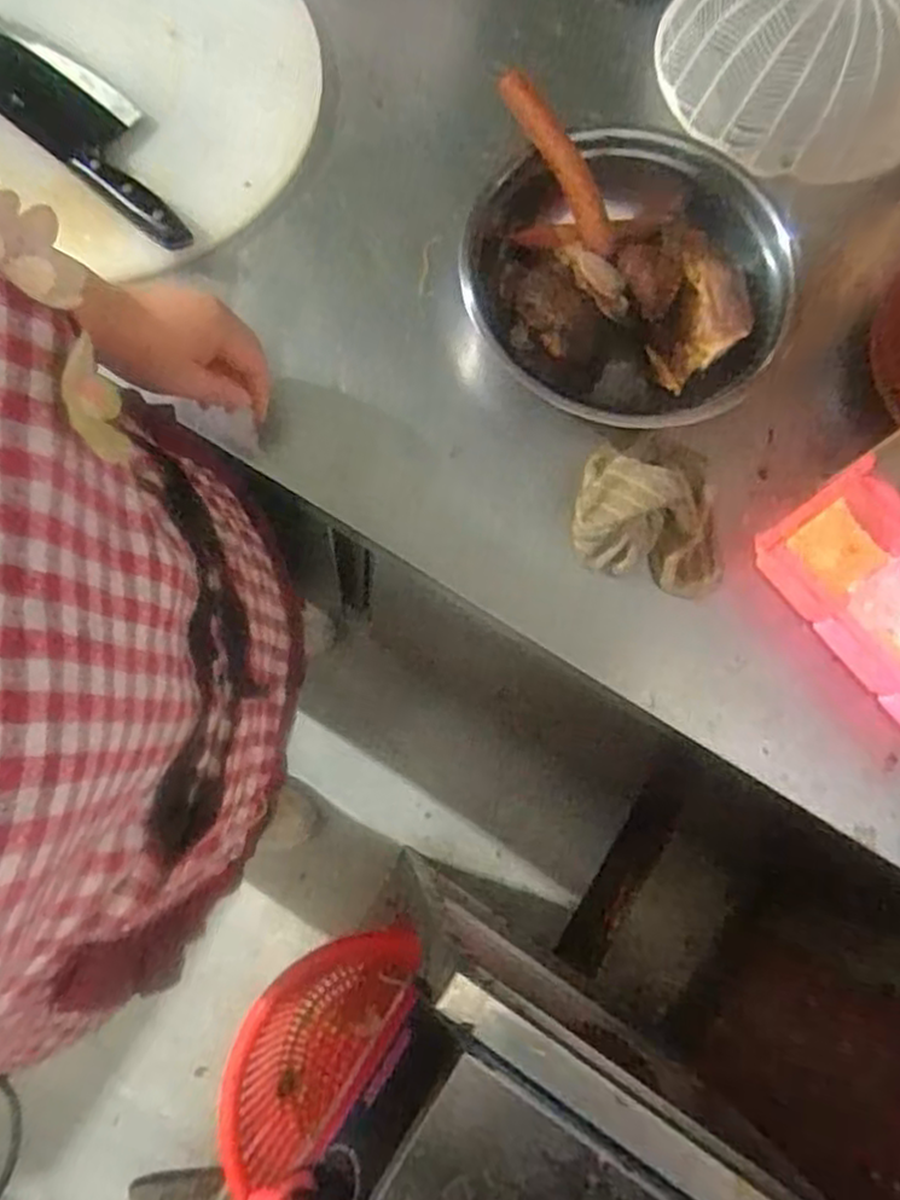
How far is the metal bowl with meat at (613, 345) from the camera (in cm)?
63.5
